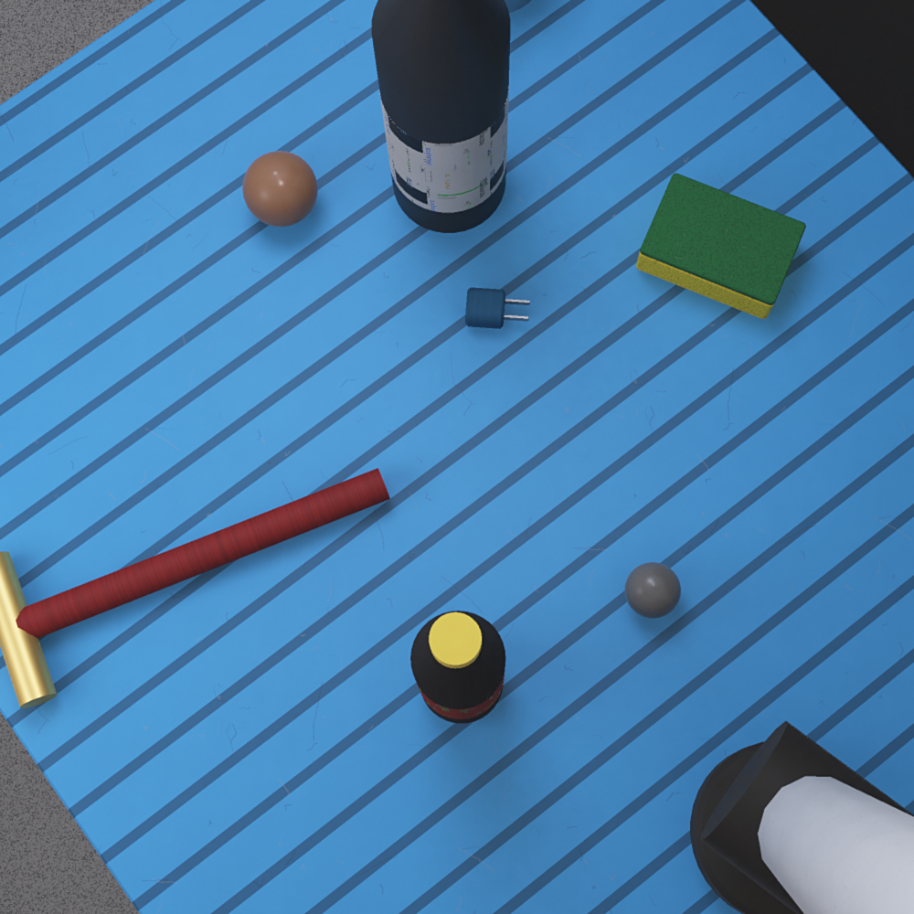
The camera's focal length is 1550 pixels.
**Question:** Camera distance of the plug at (489,308)? Answer in a sentence.
**Answer:** It's roughly 1149 millimetres from the lens.

**Question:** does the hammer at (157,577) sit further than 500 millimetres away from the lens
**Answer:** Yes

**Question:** how far away is the ball at (653,589) from the camera in this shot
Answer in a sentence.
**Answer:** Its depth is about 1080 millimetres.

**Question:** From where this photo was taken, how far away is the spot at (770,759)? Tell me briefly.
**Answer:** Somewhere near 936 millimetres.

**Question:** Under 2000 millimetres from the camera, the spot at (660,240)?
**Answer:** Yes

**Question:** How far is the spot at (770,759) to the ball at (653,589)? Tell me briefly.
**Answer:** Just about 178 millimetres.

**Question:** I'd like the distance from the camera to the spot at (526,316). Tell me briefly.
**Answer:** About 1157 millimetres from the camera.

**Question:** Give the 3D distance separating the plug at (489,308) and the spot at (660,240). Answer in a sentence.
**Answer:** It's about 136 millimetres.

